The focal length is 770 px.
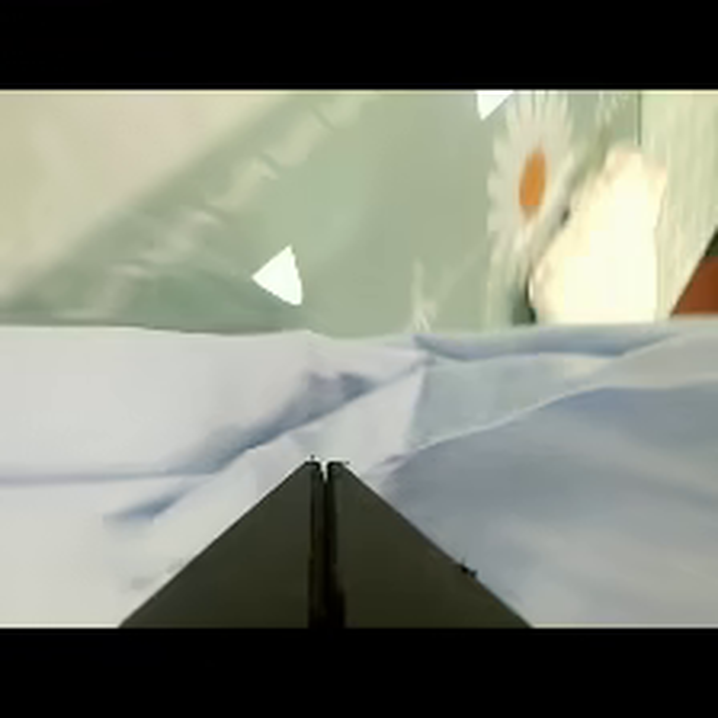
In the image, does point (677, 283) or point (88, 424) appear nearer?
point (88, 424)

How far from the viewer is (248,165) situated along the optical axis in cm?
28.0

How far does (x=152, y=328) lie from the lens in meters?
0.264

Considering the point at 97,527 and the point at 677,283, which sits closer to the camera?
the point at 97,527

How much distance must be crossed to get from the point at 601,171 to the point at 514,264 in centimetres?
13.7

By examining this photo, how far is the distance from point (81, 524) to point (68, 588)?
2.1 cm

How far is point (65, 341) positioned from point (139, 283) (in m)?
0.034

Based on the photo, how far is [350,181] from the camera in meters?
0.332

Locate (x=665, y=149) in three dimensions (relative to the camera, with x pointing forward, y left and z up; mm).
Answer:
(682, -293, 197)

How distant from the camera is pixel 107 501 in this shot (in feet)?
0.842

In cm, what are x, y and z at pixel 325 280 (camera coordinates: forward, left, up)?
(33.7, 0.4, 4.0)

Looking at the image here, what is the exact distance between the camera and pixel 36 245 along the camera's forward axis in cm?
21.9

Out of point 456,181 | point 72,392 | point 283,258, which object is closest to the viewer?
point 72,392

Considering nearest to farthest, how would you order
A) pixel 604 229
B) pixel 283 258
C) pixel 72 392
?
pixel 72 392, pixel 283 258, pixel 604 229

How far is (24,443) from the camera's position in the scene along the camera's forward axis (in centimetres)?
22.9

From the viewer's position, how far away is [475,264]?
44.6cm

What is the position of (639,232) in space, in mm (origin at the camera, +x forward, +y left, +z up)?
(587, -233, 106)

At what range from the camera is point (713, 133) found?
2.646 ft

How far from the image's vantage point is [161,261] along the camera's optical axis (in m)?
0.260

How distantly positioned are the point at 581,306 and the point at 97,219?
0.382 meters

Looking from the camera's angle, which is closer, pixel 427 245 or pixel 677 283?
pixel 427 245

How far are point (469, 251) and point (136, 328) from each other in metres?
0.237

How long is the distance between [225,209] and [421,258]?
145 mm
